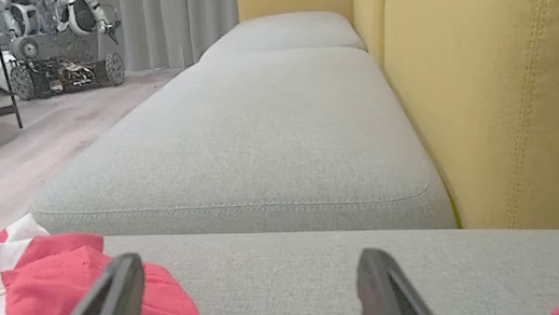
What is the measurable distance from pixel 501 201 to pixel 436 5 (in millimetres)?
379

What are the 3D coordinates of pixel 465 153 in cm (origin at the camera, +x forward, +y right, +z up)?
(64.8, 21.9, 0.3)

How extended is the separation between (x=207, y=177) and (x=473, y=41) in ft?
1.124

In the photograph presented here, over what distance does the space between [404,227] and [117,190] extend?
35.5 cm

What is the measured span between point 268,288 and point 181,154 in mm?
397

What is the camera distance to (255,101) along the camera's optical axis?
0.949m

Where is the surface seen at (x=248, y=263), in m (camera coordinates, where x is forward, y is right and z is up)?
(0.399, -0.024, -0.081)

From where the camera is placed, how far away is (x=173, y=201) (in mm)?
640

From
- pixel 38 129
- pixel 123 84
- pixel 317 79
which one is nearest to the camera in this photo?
pixel 317 79

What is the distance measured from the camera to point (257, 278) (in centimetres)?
37.5

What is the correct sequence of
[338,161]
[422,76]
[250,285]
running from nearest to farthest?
[250,285]
[338,161]
[422,76]

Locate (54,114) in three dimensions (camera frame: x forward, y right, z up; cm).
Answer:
(273.3, -116.8, 22.1)

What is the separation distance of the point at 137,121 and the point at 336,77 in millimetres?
438

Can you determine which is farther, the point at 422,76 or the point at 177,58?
the point at 177,58

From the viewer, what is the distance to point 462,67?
2.188 feet

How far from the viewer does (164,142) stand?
0.775m

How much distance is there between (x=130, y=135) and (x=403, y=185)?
43.2 cm

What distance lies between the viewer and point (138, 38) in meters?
3.855

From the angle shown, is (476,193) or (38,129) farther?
(38,129)

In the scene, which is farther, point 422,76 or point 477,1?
point 422,76

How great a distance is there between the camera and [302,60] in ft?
4.421

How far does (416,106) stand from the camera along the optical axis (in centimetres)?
98.4

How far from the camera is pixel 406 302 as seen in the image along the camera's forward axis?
0.093 meters
